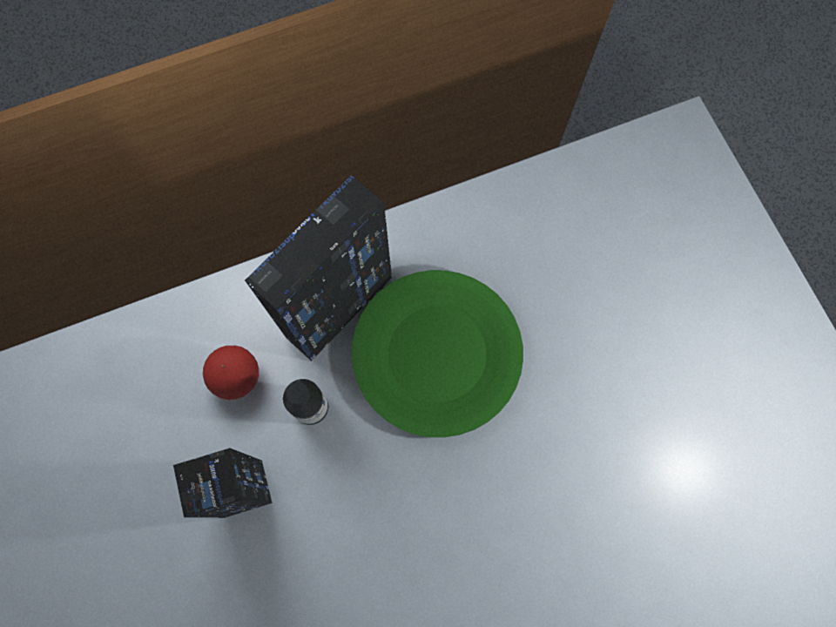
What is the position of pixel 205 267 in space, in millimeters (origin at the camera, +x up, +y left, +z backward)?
(119, 553, -1856)

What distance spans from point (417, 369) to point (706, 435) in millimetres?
458

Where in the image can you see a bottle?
(306, 401)

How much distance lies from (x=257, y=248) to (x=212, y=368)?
0.860 meters

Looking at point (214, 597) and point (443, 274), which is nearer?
point (214, 597)

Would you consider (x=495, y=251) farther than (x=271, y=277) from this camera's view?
Yes

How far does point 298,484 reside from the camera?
108.2 cm

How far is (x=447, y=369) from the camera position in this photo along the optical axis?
1127 millimetres

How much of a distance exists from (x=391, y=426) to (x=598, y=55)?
1.675 meters

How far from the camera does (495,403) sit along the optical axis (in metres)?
1.099

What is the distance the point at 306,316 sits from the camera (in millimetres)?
961

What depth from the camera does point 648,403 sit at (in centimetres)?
111.7

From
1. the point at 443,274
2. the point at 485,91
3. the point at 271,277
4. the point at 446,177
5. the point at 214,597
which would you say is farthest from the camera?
the point at 446,177

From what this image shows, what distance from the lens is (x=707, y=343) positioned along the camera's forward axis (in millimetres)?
1144

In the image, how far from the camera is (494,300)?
1144 millimetres

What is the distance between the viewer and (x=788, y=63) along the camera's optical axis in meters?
2.288

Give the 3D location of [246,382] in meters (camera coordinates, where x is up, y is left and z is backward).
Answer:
(-0.103, 0.256, -1.064)

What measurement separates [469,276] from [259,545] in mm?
522
